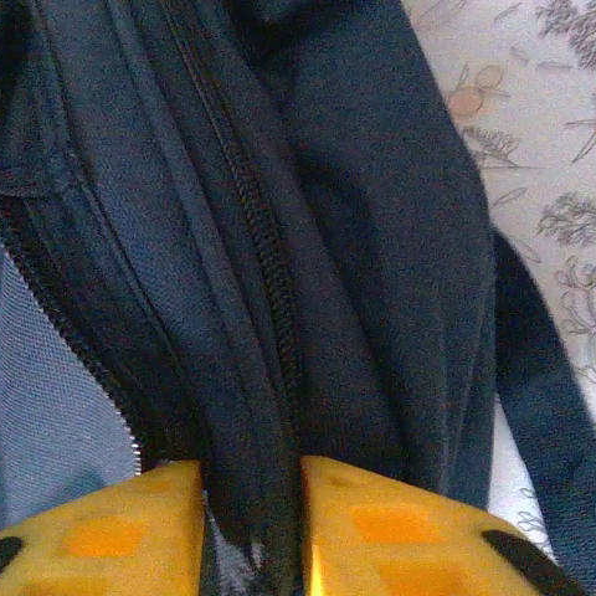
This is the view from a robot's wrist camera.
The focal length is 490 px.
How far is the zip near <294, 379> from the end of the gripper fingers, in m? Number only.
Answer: 0.022
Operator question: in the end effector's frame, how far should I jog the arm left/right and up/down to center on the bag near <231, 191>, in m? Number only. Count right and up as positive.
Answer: -0.004, 0.050
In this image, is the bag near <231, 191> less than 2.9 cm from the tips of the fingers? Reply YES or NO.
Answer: NO.
